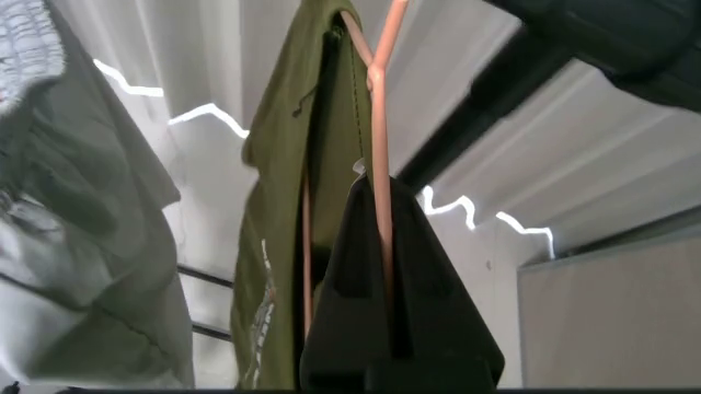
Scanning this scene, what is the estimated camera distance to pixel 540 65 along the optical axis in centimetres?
12.7

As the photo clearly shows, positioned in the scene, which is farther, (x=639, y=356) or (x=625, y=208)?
(x=625, y=208)

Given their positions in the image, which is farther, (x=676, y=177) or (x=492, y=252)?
(x=492, y=252)

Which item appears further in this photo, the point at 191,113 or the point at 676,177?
the point at 191,113

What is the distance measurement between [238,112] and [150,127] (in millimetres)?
309

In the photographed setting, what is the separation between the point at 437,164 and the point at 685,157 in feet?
3.522

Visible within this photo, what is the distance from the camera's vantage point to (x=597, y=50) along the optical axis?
0.114 meters

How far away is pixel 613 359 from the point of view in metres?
1.005

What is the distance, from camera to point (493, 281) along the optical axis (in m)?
1.388

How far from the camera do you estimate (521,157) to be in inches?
42.01

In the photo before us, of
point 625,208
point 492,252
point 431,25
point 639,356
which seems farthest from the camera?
point 492,252

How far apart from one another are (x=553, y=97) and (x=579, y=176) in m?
0.361

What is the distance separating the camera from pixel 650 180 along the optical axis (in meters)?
1.004

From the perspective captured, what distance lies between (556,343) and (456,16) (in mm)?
1092

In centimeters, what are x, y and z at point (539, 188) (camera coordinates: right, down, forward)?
(64.3, -2.4, 118.4)

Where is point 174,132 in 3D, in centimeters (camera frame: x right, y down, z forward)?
(-61.5, -22.2, 123.3)

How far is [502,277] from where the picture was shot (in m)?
1.410

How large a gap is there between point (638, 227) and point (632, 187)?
23.4 centimetres

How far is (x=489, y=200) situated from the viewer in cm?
134.9

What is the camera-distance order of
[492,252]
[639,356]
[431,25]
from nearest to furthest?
1. [431,25]
2. [639,356]
3. [492,252]

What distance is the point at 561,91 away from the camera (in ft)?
2.699

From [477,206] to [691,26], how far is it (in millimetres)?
1386

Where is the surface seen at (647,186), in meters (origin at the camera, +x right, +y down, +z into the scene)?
(0.883, -0.027, 1.027)
